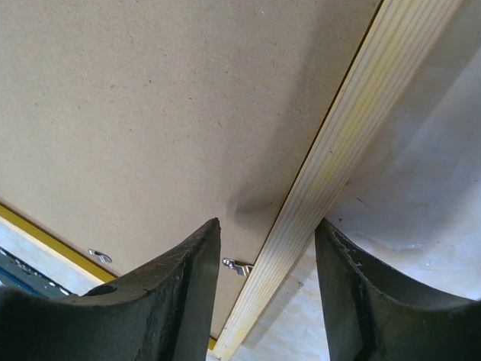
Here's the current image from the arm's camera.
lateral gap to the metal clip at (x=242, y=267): 16 mm to the left
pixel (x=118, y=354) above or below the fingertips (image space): below
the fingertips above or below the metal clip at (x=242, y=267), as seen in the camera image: above
